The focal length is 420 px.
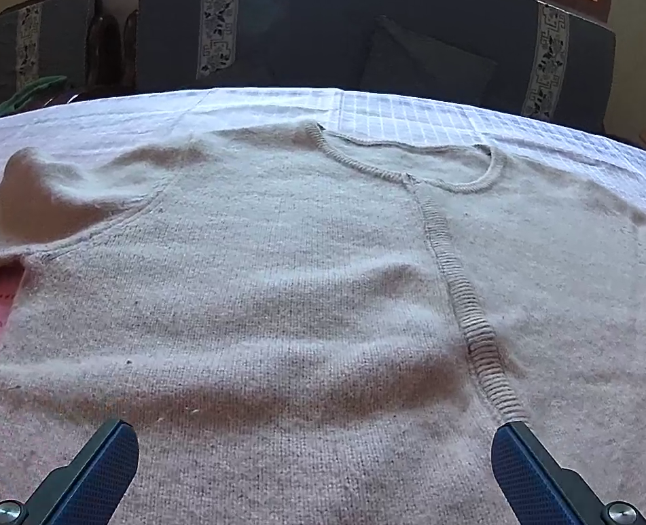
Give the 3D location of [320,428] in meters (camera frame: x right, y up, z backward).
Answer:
(-0.001, -0.058, -0.137)

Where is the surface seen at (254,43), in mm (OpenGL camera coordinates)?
(-195, 648, -1092)

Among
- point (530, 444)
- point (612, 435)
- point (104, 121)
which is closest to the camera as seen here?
point (530, 444)

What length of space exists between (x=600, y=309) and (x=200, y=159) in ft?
0.926

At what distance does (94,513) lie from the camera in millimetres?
71

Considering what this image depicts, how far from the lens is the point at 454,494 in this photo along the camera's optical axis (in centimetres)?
11.7

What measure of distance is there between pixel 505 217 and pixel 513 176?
0.073 m

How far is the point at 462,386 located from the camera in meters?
0.152

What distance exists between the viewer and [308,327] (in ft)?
0.567

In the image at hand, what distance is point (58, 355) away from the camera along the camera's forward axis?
151 millimetres

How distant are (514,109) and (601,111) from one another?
0.338 meters

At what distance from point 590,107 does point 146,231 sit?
1.388 metres

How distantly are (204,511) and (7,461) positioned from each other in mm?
82

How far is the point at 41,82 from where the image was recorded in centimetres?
90.0

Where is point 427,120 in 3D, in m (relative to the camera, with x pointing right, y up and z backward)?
(0.111, 0.152, -0.417)

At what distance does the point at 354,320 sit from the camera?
0.583 ft

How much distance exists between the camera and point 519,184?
1.005ft

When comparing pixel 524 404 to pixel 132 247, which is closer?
pixel 524 404

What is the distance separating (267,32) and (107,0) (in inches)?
25.40

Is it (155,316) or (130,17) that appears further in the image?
(130,17)

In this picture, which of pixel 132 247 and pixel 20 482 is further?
pixel 132 247

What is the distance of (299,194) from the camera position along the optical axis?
26.2cm

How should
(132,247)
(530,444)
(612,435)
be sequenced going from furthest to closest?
(132,247)
(612,435)
(530,444)
